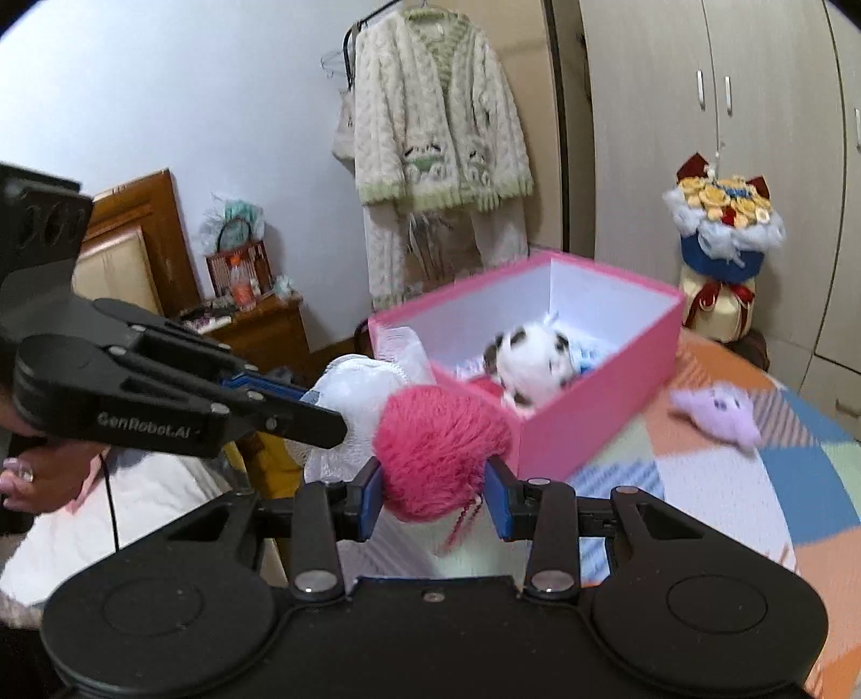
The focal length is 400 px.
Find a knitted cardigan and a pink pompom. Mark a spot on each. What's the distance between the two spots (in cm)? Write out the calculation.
Knitted cardigan: pixel (437, 125), depth ≈ 97.7 cm
Pink pompom: pixel (435, 440), depth ≈ 14.2 cm
Gap across the image ≈ 73.4 cm
Depth gap = 97.7 − 14.2 = 83.5 cm
Distance = √(gap across the image² + depth gap²) = √(73.4² + 83.5²) = 111.2 cm
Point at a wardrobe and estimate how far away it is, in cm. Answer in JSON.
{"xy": [686, 88], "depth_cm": 64.3}
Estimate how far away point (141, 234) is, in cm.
107.9
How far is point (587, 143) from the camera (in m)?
1.115
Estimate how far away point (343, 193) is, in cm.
154.8
